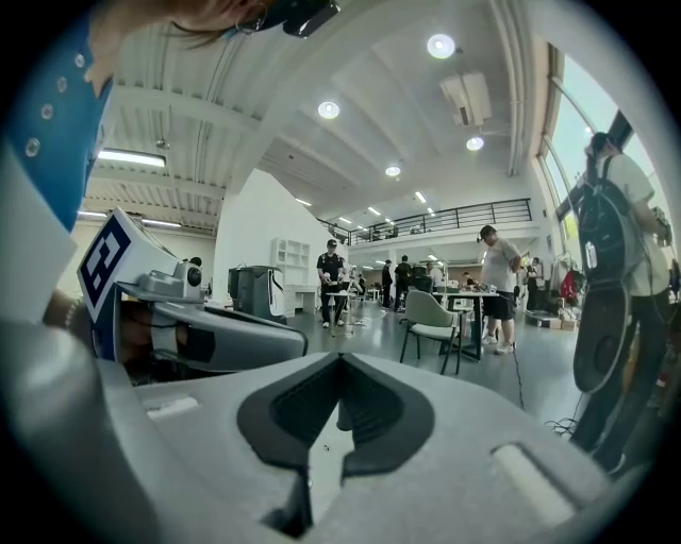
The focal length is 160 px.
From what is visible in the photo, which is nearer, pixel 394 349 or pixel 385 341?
pixel 394 349

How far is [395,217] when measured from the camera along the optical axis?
7327 mm

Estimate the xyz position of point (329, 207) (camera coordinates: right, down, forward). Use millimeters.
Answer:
(-725, -3485, 8040)

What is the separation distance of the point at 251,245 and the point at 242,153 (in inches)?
79.00

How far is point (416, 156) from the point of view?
486.8 centimetres

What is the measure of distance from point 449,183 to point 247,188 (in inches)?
255.27

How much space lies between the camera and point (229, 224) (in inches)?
94.63

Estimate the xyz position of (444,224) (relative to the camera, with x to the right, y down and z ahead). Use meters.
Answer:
(3.593, -1.748, 5.008)

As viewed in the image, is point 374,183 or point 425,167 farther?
point 374,183

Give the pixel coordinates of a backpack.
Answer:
(618,266)

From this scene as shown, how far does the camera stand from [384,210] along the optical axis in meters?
7.25

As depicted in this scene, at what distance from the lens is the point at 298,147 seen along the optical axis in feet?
15.11

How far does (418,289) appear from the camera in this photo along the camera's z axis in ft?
9.03

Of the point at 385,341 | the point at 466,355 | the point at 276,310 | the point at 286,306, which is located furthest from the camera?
the point at 286,306

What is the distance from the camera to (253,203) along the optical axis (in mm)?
3234

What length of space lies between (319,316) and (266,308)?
5.679 ft

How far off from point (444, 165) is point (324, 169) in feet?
15.54

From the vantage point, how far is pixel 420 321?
120.9 centimetres
